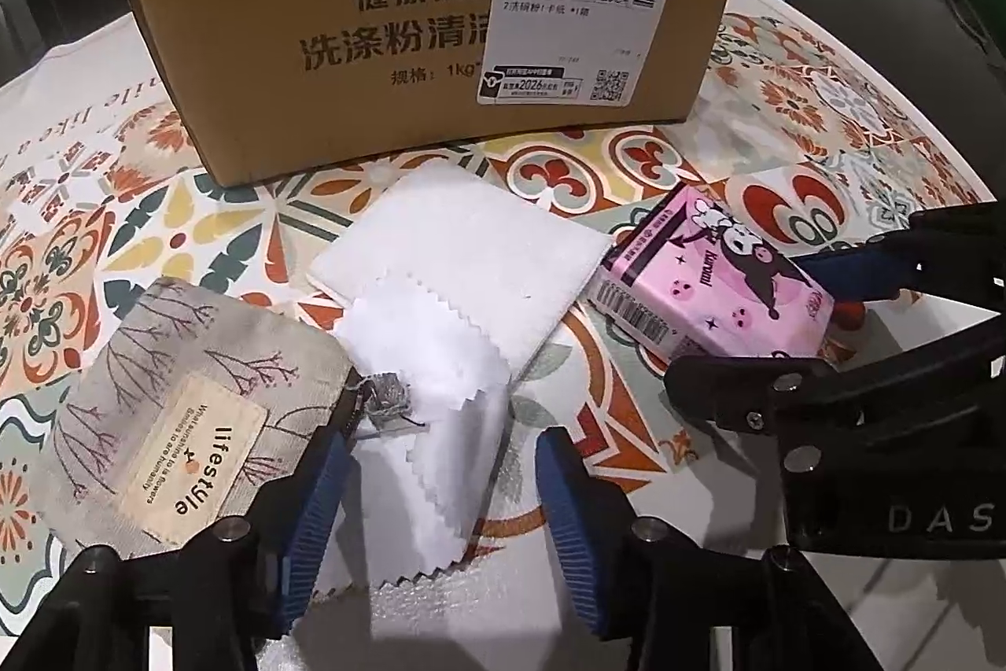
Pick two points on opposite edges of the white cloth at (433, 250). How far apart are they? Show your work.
True span ≈ 7.9 cm
Edge pixels: (359, 216), (566, 311)
Span in pixels = √((566 - 359)² + (311 - 216)²) = 228 px
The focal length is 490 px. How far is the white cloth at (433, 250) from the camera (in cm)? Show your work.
Depth = focal length × true span / span in pixels = 490 × 7.9 / 228 = 17.0 cm
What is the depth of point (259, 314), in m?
0.14
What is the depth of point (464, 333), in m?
0.14
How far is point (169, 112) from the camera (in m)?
0.24
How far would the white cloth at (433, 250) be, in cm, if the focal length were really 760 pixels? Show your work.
Depth = focal length × true span / span in pixels = 760 × 7.9 / 228 = 26.3 cm
